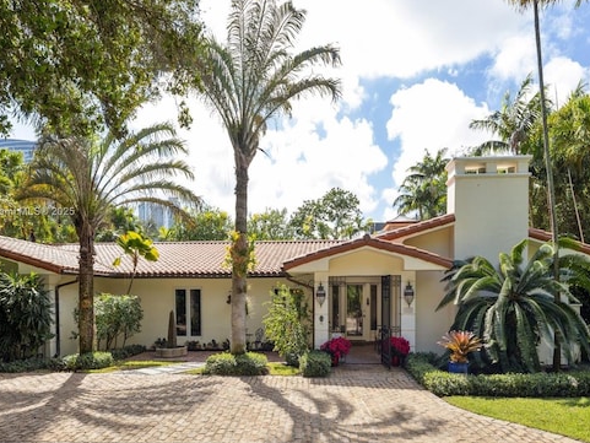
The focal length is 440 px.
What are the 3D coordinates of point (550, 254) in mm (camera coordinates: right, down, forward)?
(7398, 960, 12564)

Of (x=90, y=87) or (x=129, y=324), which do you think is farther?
(x=129, y=324)

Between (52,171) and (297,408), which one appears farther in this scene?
(52,171)

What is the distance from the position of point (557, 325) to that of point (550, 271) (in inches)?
72.4

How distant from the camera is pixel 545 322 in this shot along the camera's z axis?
1139cm

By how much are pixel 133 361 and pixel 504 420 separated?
12087mm

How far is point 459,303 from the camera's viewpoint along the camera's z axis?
1294 centimetres

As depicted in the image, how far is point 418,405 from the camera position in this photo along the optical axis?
31.5ft

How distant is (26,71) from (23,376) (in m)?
10.4

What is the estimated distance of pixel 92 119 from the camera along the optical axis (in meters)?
7.92

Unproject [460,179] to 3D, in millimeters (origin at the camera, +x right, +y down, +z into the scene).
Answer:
(5468, -1375, 14351)

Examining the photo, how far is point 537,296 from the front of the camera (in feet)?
39.6

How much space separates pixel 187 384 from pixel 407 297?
7.00 m

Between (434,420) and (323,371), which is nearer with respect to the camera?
(434,420)

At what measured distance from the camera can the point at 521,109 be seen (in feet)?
78.0

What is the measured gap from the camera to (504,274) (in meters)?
12.6

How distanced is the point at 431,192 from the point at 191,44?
25267 millimetres

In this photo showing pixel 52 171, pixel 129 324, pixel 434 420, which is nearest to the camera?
pixel 434 420

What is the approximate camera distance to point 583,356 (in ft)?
47.3

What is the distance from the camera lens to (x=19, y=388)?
1149 cm

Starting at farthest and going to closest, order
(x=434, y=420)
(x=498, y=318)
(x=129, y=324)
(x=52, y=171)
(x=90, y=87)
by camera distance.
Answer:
(x=129, y=324)
(x=52, y=171)
(x=498, y=318)
(x=434, y=420)
(x=90, y=87)

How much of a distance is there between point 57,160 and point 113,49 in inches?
296

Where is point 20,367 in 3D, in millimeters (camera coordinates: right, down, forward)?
(-8192, 4356, 13598)
